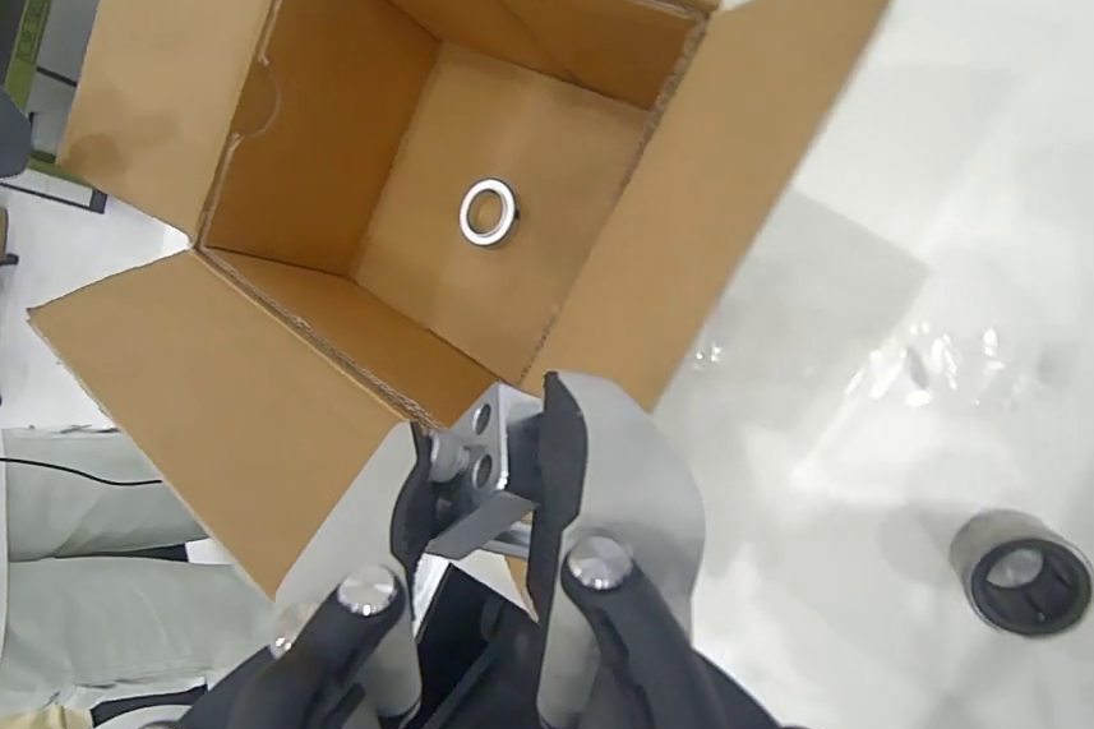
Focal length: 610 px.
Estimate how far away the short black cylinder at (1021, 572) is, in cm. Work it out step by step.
Physical span ~ 5.2 cm
Edge pixels: (984, 620), (1054, 532)
Span in pixels = sqrt((1054 - 984)**2 + (620 - 532)**2) = 112 px
Distance = focal length * physical span / span in pixels = 610 * 5.2 / 112 = 28.3 cm
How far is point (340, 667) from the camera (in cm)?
8.2
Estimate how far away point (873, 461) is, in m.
0.359
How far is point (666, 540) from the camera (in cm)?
8.5
